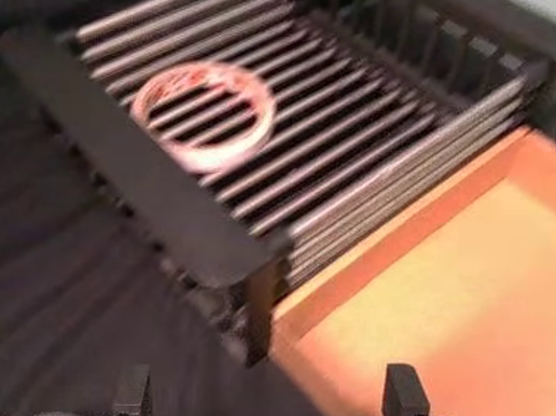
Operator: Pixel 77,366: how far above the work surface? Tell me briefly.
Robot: It's 0.000 m up.
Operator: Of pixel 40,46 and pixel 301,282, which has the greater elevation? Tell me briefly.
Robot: Pixel 40,46 is higher.
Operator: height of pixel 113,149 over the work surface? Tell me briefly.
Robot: Its height is 0.086 m.
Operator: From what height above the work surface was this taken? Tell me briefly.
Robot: It's 0.271 m up.
